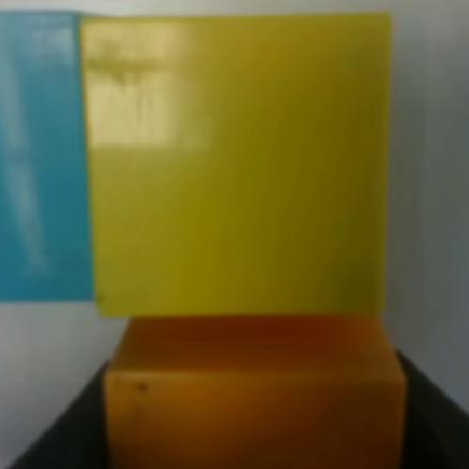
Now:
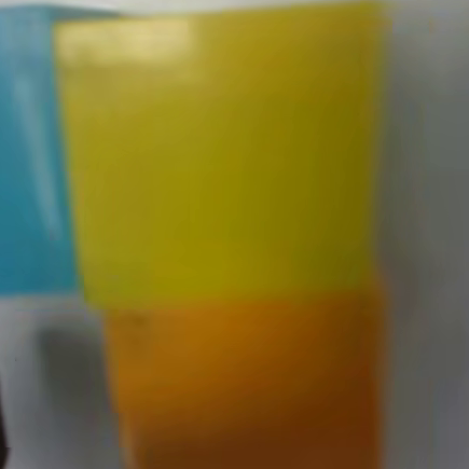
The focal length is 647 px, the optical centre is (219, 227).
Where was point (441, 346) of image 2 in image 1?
[454, 398]
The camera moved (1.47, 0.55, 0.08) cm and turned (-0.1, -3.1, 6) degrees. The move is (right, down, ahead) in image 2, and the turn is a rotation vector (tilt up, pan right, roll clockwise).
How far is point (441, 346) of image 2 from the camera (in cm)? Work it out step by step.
Match in image 1: (454, 398)
Lens distortion: small
With the camera's turn undone = (454, 398) rotated by (0.1, 3.1, -6) degrees = (511, 373)
Shift in x = 511 − 441 = 70 px
Pixels from centre = 511 − 219 = 292 px
Depth = (focal length × move right − pixels from centre × move ahead) / shift = (647 × 1.47 − 292 × 0.08) / 70 = (951.09 − 23.36) / 70 = 927.73 / 70 = 13.3 cm
